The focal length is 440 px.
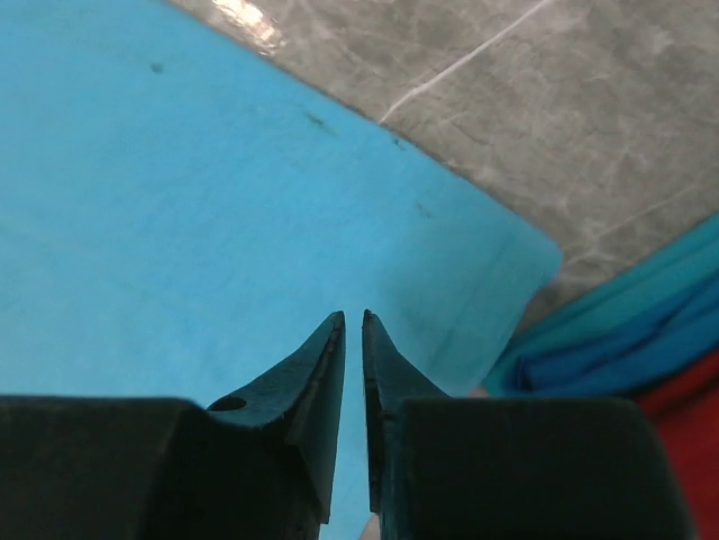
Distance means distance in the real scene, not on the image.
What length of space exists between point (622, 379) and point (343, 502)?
149mm

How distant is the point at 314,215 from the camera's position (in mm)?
176

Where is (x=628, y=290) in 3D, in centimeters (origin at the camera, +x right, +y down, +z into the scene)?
(11.1, 1.0, 18.8)

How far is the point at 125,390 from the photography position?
19.8 centimetres

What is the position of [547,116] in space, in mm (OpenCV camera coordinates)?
(70, -59, 171)

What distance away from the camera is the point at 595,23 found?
161 mm

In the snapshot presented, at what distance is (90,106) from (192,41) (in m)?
0.044

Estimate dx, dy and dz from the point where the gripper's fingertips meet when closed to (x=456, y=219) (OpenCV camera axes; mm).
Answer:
(41, -38, 31)

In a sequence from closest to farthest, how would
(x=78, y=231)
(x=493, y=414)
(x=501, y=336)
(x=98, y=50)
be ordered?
(x=493, y=414) < (x=98, y=50) < (x=78, y=231) < (x=501, y=336)

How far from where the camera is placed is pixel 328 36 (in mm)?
157

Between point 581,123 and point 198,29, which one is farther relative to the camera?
point 581,123

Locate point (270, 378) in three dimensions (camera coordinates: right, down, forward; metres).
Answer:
(-0.020, 0.022, 0.090)

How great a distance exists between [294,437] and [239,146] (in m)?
0.121

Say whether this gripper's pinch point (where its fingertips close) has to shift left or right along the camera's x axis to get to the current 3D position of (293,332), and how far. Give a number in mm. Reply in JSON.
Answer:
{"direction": "left", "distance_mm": 27}

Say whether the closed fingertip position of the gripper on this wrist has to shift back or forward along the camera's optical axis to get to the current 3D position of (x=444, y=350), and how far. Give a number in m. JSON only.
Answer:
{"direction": "forward", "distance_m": 0.047}

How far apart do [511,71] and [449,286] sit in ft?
0.286

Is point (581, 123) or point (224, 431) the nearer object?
point (224, 431)

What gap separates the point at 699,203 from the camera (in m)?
0.187

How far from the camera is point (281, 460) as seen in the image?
0.221ft

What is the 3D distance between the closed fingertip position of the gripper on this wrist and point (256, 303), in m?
0.056

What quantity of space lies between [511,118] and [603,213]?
0.058 meters

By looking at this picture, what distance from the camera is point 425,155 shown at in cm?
17.2

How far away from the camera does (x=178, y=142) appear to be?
0.163 meters

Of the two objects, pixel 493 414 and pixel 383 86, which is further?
pixel 383 86

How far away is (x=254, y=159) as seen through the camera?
167mm

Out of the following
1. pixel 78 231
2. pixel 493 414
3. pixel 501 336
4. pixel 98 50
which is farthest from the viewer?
pixel 501 336

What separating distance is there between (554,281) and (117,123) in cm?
18.7
